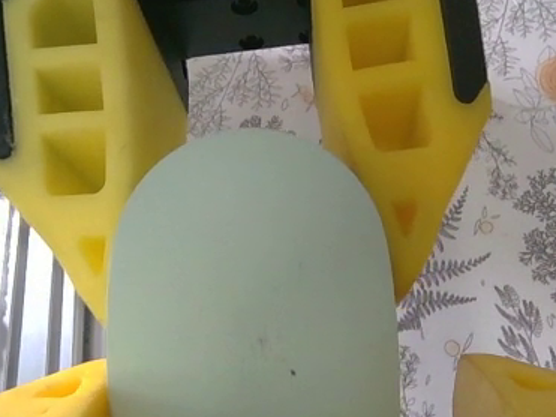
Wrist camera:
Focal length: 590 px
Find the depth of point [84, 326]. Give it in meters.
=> That's 0.390 meters.
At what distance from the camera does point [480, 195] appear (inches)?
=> Close to 13.9 inches.
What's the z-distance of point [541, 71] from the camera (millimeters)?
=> It's about 374 millimeters away.
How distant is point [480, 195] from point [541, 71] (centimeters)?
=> Estimated: 9.8 centimeters.
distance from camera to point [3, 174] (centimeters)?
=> Looks like 9.4 centimeters.
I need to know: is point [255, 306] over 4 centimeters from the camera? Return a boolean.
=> True
